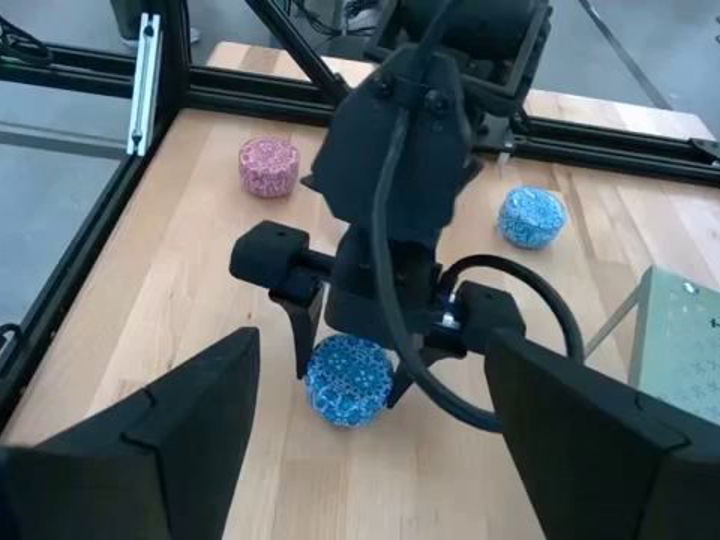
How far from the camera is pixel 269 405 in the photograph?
35.4 cm

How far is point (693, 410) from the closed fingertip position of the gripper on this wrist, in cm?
21.3

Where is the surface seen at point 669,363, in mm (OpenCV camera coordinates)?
(161, 49, 263)

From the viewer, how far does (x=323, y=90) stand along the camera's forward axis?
0.577m

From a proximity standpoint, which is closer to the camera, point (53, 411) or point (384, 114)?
point (384, 114)

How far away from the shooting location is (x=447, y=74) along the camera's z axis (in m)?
0.189

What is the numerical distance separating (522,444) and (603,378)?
20 mm

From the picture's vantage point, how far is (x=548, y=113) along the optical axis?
70.4cm

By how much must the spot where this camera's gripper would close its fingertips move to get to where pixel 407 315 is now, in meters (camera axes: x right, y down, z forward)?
(0.019, 0.005, 0.135)

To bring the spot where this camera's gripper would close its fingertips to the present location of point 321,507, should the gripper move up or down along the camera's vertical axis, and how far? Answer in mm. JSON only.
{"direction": "down", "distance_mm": 136}

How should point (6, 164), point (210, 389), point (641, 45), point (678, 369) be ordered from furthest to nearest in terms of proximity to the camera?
point (641, 45), point (6, 164), point (678, 369), point (210, 389)

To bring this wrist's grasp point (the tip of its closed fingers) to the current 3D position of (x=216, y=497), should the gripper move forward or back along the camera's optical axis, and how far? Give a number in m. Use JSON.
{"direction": "back", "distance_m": 0.030}

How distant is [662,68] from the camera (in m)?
3.009

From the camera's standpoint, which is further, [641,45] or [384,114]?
[641,45]

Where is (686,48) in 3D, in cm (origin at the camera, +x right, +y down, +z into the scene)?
(211.9, -144.2, 326.7)

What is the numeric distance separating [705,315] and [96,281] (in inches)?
17.21

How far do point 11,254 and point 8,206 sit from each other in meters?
0.224

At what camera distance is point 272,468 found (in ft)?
1.068

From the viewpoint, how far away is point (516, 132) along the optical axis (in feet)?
2.059

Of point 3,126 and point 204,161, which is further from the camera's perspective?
point 3,126

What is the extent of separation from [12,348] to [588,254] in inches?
20.92

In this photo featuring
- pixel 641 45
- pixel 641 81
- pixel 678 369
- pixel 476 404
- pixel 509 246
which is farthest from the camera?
pixel 641 45

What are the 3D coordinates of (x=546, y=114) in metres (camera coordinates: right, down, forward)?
(0.264, -0.220, 0.704)

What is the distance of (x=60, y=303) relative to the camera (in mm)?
378

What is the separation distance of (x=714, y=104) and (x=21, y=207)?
337.4 cm

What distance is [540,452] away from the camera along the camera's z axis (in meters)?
0.085

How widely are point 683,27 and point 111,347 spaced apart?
4.408 metres
